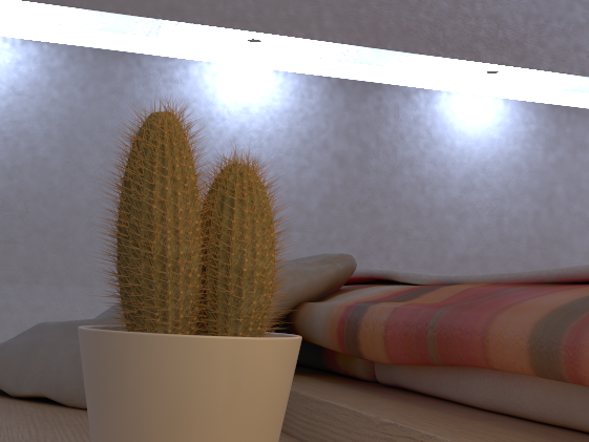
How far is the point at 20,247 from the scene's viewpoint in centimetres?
309

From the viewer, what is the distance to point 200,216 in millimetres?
595

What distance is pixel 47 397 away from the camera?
1.26 meters

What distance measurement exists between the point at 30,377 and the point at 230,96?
2.19 m

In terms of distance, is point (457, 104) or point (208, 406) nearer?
point (208, 406)

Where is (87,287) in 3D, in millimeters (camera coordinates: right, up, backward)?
(-704, -225, -3155)

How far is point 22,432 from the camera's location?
1.01m

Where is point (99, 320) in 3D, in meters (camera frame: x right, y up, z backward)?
(-0.27, -0.14, -1.29)

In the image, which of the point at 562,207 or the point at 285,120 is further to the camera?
the point at 562,207

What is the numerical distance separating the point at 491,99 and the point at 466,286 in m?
2.72

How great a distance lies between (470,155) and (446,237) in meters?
0.34

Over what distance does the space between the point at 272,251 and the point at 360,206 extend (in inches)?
114

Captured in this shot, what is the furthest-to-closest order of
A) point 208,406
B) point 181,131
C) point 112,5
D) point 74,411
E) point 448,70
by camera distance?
point 448,70, point 112,5, point 74,411, point 181,131, point 208,406

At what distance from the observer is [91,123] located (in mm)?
3198

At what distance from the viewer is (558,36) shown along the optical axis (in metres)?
3.56

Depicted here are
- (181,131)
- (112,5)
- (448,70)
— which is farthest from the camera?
(448,70)

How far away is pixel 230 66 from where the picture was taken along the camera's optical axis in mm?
3370

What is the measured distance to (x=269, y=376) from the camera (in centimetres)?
56

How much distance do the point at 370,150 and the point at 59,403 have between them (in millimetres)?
2379

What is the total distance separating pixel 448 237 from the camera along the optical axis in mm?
3601

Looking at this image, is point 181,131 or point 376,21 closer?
point 181,131

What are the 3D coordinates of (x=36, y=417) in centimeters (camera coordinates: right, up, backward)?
(-31, -24, -113)

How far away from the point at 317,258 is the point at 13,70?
2069mm
